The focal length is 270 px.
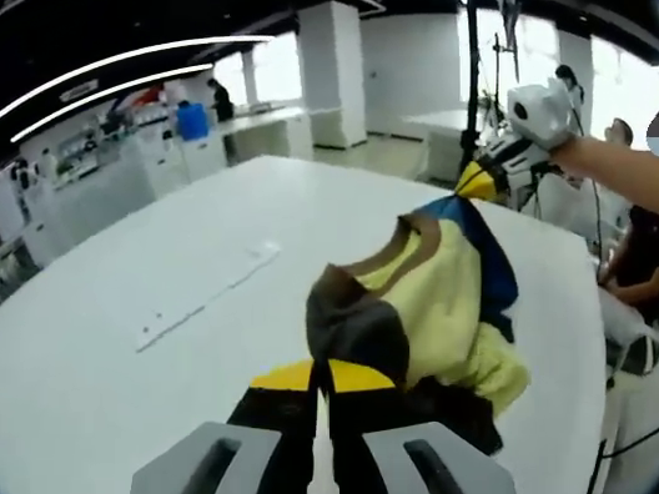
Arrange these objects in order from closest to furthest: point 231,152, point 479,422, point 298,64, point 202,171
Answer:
point 479,422
point 202,171
point 231,152
point 298,64

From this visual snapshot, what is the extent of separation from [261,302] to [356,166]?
3.088m

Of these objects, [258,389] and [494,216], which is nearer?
[258,389]

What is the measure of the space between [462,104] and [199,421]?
4.690 meters

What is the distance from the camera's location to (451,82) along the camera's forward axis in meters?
3.348

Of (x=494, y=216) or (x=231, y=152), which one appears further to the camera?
(x=231, y=152)

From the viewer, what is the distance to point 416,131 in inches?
164.28

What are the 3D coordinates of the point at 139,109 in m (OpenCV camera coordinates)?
(-4.131, -3.069, 4.098)

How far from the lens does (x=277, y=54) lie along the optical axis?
4.277 m

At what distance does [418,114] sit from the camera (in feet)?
13.007

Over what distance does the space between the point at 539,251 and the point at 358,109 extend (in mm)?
4182

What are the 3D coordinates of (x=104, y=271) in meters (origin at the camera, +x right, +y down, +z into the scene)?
(-0.507, 0.052, 0.435)

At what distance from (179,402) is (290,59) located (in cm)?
556.6

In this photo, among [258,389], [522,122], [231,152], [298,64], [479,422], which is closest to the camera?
[258,389]

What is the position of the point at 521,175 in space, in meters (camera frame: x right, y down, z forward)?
(0.233, -0.087, 0.251)

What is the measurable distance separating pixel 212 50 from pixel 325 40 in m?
3.141

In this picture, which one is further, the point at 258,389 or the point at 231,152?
the point at 231,152

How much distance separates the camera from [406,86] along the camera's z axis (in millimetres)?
3815

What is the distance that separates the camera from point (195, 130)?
206.9 cm

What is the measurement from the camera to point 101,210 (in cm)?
66.3

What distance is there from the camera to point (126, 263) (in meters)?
0.452

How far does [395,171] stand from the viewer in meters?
2.992

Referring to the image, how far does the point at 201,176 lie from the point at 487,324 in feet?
7.608
